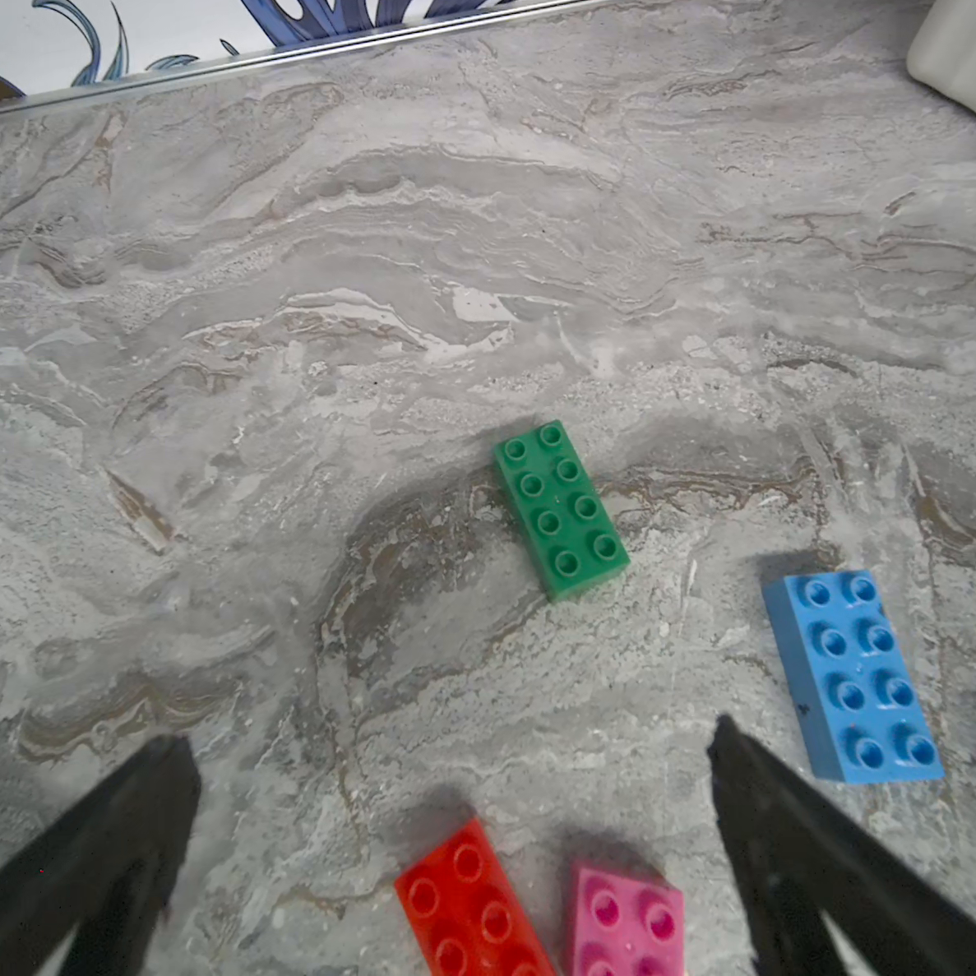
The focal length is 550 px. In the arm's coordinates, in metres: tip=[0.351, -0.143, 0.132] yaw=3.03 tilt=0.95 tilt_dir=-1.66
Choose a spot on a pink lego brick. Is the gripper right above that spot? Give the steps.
Pink lego brick: at (626, 926)
Where the gripper would land: (467, 765)
Offset right in the image ≈ 0.048 m
Offset up in the image ≈ -0.040 m
Image right, in the arm's axes = (cos(yaw), sin(yaw)) = (cos(3.03), sin(3.03)) = (-0.994, 0.111)
Image up, in the arm's axes = (-sin(yaw), cos(yaw)) = (-0.111, -0.994)
Move = offset right · image right + offset up · image up = 0.048 · (-0.994, 0.111) + (-0.040) · (-0.111, -0.994) = (-0.043, 0.045) m
Goal = tip + move = (0.351, -0.143) + (-0.043, 0.045) = (0.308, -0.098) m
Length of the move = √((-0.043)² + 0.045²) = 0.062 m
Lined up (within 0.02 m)? 0.062 ≥ 0.02, so no
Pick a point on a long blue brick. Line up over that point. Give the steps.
Long blue brick: at (856, 703)
Where the gripper would land: (467, 765)
Offset right in the image ≈ 0.132 m
Offset up in the image ≈ 0.017 m
Image right, in the arm's axes = (cos(yaw), sin(yaw)) = (cos(3.03), sin(3.03)) = (-0.994, 0.111)
Image up, in the arm's axes = (-sin(yaw), cos(yaw)) = (-0.111, -0.994)
Move = offset right · image right + offset up · image up = 0.132 · (-0.994, 0.111) + 0.017 · (-0.111, -0.994) = (-0.133, -0.002) m
Goal = tip + move = (0.351, -0.143) + (-0.133, -0.002) = (0.218, -0.145) m
Length of the move = √((-0.133)² + (-0.002)²) = 0.133 m
Lined up before moving (within 0.02 m)? 0.133 ≥ 0.02, so no
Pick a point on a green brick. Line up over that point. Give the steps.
Green brick: at (576, 549)
Where the gripper would land: (467, 765)
Offset right in the image ≈ 0.045 m
Offset up in the image ≈ 0.069 m
Image right, in the arm's axes = (cos(yaw), sin(yaw)) = (cos(3.03), sin(3.03)) = (-0.994, 0.111)
Image up, in the arm's axes = (-sin(yaw), cos(yaw)) = (-0.111, -0.994)
Move = offset right · image right + offset up · image up = 0.045 · (-0.994, 0.111) + 0.069 · (-0.111, -0.994) = (-0.052, -0.064) m
Goal = tip + move = (0.351, -0.143) + (-0.052, -0.064) = (0.299, -0.207) m
Length of the move = √((-0.052)² + (-0.064)²) = 0.082 m
Lined up before moving (within 0.02 m)? 0.082 ≥ 0.02, so no
